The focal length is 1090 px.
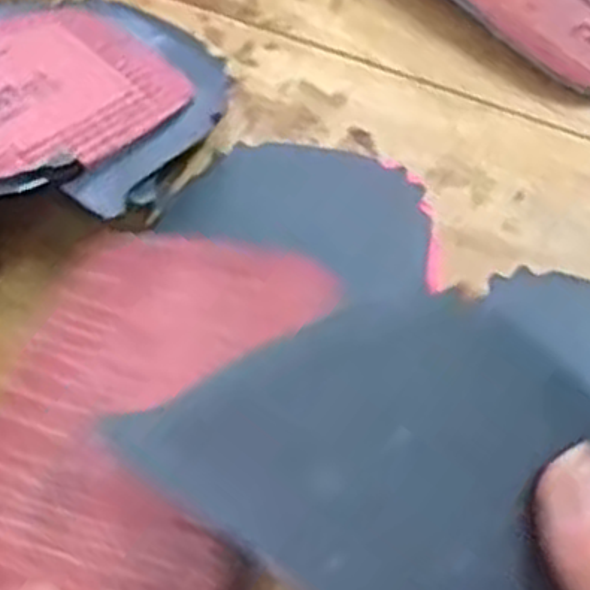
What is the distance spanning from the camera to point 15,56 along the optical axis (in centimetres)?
40.2

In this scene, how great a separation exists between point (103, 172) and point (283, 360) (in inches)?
5.61

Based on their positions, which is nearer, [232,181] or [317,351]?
[317,351]

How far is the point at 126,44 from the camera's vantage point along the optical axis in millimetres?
419

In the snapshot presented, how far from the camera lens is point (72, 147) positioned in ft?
1.246

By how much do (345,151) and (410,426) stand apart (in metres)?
0.182

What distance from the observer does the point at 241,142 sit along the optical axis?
430mm

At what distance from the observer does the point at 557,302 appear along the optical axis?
39.6cm

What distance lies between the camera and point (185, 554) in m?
0.260

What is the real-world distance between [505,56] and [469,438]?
0.219m

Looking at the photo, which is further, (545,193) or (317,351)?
(545,193)

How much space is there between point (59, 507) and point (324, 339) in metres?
0.078

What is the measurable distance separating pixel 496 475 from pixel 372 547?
1.45 inches

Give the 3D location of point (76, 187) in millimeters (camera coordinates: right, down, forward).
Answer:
(-74, -37, 375)

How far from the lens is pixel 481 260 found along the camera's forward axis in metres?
0.419

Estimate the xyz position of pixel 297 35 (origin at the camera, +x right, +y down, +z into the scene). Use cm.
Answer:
(0.1, -11.0, 45.5)

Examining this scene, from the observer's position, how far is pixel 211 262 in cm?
28.7

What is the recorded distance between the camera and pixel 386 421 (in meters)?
0.274

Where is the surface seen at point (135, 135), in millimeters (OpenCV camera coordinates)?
(-57, -58, 392)

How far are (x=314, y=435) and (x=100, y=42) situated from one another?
21.2cm
